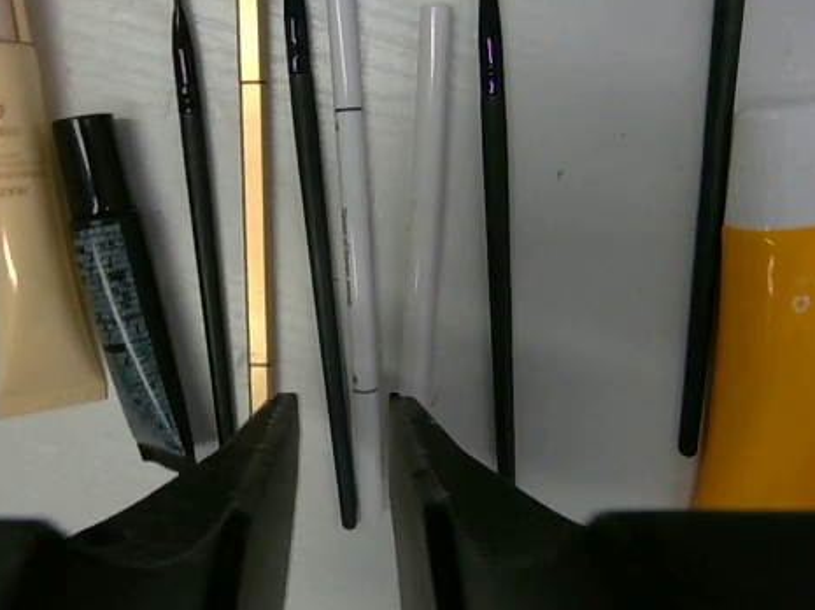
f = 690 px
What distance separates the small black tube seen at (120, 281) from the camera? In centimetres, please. approx. 17.3 cm
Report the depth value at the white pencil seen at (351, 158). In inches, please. approx. 6.9 in
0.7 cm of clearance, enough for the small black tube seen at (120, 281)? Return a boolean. false
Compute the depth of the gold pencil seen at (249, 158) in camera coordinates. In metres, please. approx. 0.175 m
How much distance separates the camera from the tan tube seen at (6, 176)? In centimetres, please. approx. 17.0 cm
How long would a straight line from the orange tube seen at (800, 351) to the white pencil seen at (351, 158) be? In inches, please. approx. 4.6 in
